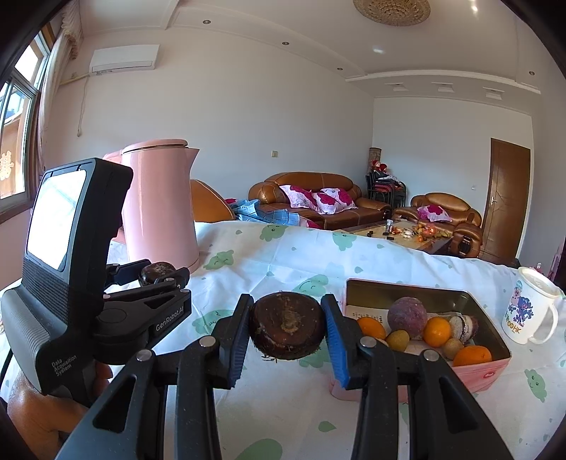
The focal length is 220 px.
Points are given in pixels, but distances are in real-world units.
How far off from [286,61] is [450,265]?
351.8 centimetres

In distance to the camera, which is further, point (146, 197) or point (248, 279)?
point (248, 279)

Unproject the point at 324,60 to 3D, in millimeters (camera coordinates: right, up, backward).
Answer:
(635, 3006, -2582)

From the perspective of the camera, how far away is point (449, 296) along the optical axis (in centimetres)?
24.4

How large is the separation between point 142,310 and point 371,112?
16.993 feet

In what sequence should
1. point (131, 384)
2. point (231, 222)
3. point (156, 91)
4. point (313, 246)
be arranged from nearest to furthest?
point (131, 384) → point (313, 246) → point (231, 222) → point (156, 91)

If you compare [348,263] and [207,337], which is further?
[348,263]

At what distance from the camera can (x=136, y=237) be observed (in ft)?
0.97

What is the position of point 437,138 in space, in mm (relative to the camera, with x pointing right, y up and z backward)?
(2914, 2014, -3053)

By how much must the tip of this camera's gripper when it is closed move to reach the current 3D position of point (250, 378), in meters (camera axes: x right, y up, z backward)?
(-0.034, -0.089, -0.044)

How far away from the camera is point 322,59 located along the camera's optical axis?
2.56 m

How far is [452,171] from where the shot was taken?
299.0 cm

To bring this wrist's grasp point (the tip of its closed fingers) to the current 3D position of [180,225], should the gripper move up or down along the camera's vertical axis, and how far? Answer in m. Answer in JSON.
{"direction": "up", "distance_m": 0.067}

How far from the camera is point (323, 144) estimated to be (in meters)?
3.33

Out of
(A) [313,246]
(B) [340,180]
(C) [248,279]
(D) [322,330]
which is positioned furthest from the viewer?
(B) [340,180]

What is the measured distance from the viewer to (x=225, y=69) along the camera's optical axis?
6.617 ft

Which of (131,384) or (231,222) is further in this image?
(231,222)

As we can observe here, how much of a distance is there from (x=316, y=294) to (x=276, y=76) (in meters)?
3.27

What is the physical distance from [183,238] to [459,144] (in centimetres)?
455.2

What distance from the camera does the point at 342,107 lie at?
335.3cm

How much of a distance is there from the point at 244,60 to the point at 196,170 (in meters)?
1.67

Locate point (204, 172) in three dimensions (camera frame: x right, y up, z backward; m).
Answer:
(-0.959, 0.839, -2.350)

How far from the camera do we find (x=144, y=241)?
0.30 m

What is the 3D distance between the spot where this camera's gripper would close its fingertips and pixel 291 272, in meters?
0.23

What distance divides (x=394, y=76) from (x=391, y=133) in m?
1.37

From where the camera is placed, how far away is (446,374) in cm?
5.1

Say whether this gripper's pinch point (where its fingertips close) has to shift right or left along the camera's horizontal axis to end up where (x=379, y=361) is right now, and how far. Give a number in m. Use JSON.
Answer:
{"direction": "right", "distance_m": 0.032}
